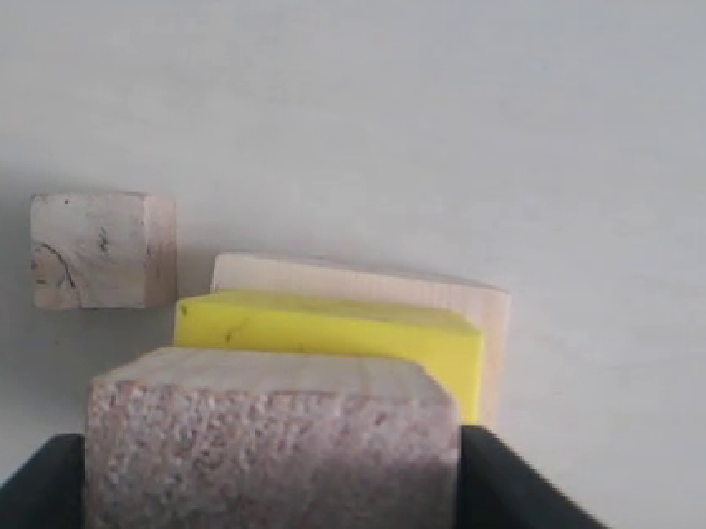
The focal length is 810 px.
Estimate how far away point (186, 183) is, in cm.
31.0
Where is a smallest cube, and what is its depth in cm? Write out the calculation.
Position in the image: (103, 246)
Opposite edges: (31, 252), (174, 249)
Span in pixels = √((174 - 31)² + (252 - 249)²) = 143 px
True span ≈ 5.0 cm
Depth = focal length × true span / span in pixels = 810 × 5.0 / 143 = 28.3 cm
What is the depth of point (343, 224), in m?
0.299
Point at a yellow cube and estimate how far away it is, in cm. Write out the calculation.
Position in the image: (443, 342)
Opposite edges: (195, 297), (479, 372)
Span in pixels = √((479 - 195)² + (372 - 297)²) = 294 px
True span ≈ 6.1 cm
Depth = focal length × true span / span in pixels = 810 × 6.1 / 294 = 16.8 cm
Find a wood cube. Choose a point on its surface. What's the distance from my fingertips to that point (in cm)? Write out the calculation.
Where the fingertips would meet: pixel (267, 492), depth ≈ 12.0 cm
Wood cube: pixel (269, 491), depth ≈ 10.3 cm
Ahead = object depth - fingertip depth = 10.3 - 12.0 = -1.7 cm
Right of the fingertips ≈ 0.0 cm
Down from the fingertips ≈ -0.5 cm
Straight-line distance = √(ahead² + right² + down²) = √((-1.7)² + 0.0² + (-0.5)²) = 1.8 cm
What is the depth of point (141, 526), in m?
0.110
